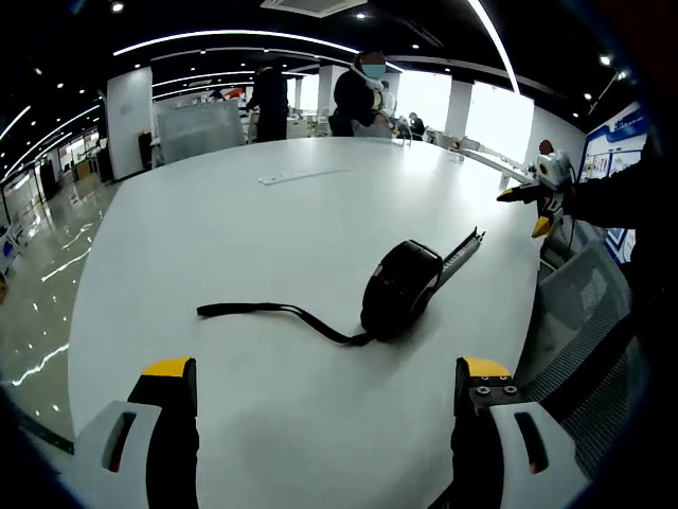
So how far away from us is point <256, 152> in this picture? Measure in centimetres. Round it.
Approximately 82 centimetres
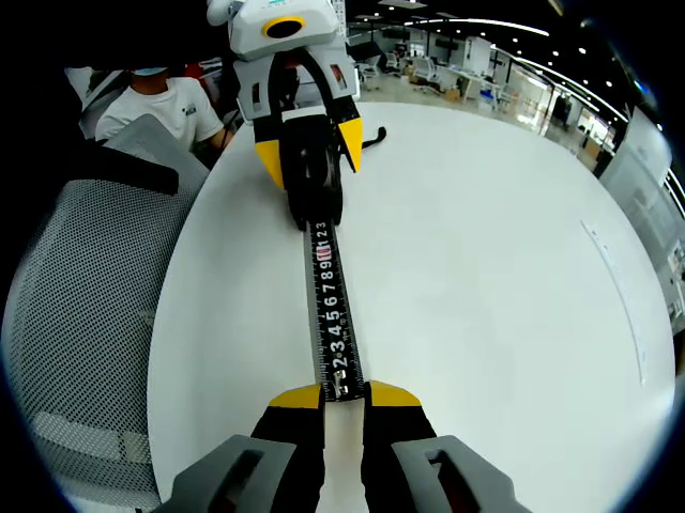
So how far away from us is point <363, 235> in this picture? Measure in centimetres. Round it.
Approximately 19 centimetres
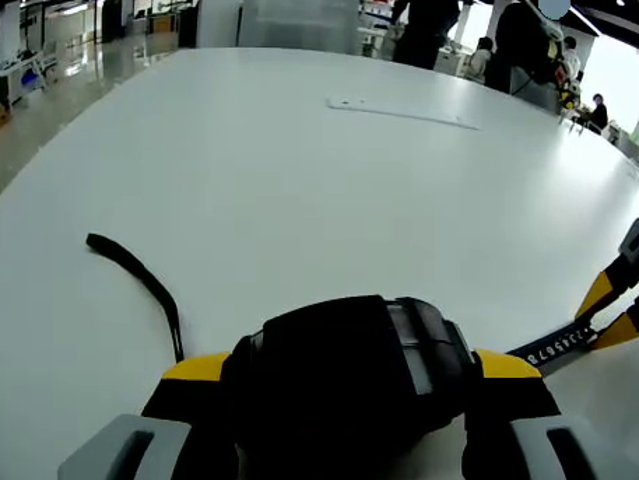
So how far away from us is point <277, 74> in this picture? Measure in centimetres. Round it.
Approximately 57 centimetres
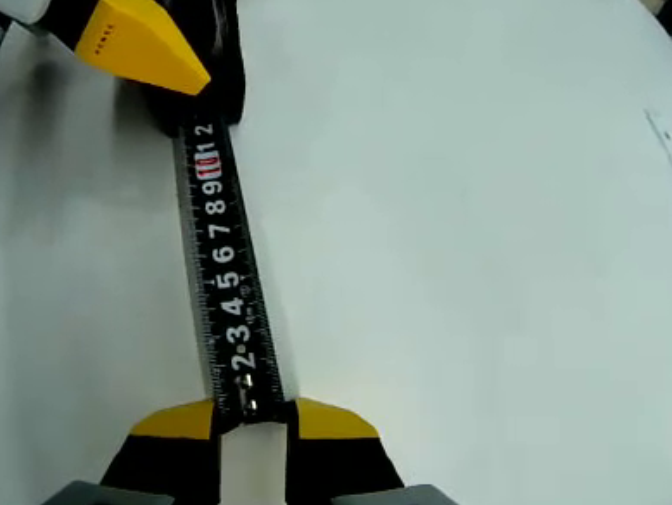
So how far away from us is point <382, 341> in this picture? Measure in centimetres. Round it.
Approximately 15 centimetres
